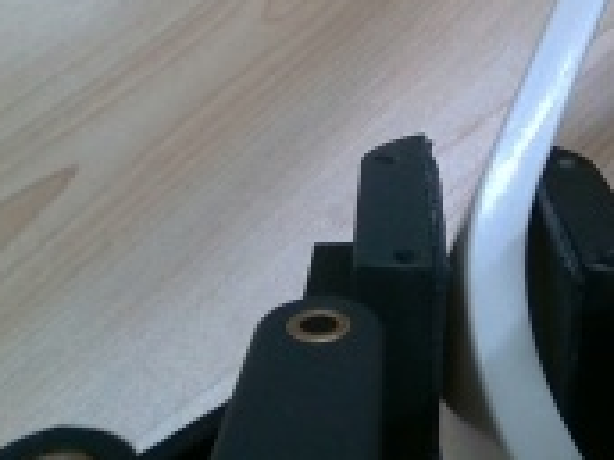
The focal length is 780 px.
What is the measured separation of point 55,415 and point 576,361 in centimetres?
12.2

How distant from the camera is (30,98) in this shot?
0.650 feet

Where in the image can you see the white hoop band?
[558,90]

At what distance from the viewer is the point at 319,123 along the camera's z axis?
0.642 ft

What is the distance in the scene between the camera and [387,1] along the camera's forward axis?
0.694 feet

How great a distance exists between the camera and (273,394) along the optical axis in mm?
65

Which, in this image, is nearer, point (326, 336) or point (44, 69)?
point (326, 336)

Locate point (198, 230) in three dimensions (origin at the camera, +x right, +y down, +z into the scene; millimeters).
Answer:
(-24, 0, 184)

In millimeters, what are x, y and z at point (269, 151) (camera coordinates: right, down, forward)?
(-9, -20, 192)

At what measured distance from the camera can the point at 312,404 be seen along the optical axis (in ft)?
0.208

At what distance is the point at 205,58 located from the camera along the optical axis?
7.99 inches

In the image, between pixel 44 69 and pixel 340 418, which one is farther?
pixel 44 69

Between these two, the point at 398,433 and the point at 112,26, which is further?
the point at 112,26

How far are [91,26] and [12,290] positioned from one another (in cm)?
7.3

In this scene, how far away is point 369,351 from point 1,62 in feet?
0.542

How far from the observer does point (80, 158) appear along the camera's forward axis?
19.1cm

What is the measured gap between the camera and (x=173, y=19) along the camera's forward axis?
8.19 inches

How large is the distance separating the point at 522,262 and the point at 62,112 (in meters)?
0.146
